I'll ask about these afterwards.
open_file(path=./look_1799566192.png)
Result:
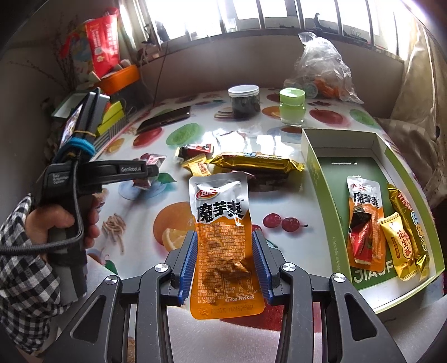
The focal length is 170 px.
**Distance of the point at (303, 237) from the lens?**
Maybe 156 mm.

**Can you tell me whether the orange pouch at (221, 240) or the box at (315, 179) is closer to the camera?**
Looks like the orange pouch.

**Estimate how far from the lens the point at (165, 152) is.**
About 316 mm from the camera.

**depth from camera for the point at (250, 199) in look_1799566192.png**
Around 202 mm.

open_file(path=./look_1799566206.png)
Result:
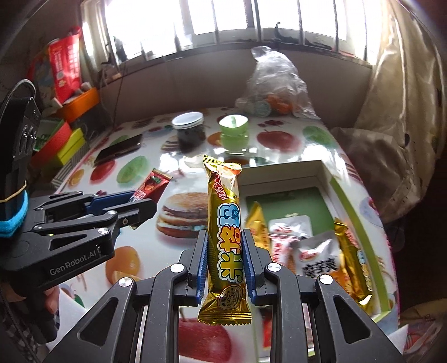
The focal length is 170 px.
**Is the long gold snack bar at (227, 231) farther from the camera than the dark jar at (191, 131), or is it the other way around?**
It's the dark jar.

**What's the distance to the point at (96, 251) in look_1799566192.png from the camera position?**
The point at (96, 251) in look_1799566192.png sits about 190 mm away.

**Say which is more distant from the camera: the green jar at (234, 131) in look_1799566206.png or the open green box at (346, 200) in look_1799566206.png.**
The farther one is the green jar.

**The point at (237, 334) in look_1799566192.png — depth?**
105 mm.

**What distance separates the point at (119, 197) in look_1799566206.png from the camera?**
It's about 147 mm away.

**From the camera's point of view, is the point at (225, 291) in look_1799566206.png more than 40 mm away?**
Yes

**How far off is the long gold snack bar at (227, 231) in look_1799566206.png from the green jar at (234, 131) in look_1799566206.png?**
Approximately 229 mm.

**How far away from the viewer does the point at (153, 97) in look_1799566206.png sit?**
Maybe 543 mm.

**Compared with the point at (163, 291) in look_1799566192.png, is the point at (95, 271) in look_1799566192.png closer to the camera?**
No

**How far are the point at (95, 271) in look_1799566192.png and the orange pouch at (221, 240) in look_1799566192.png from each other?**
About 190 mm apart.

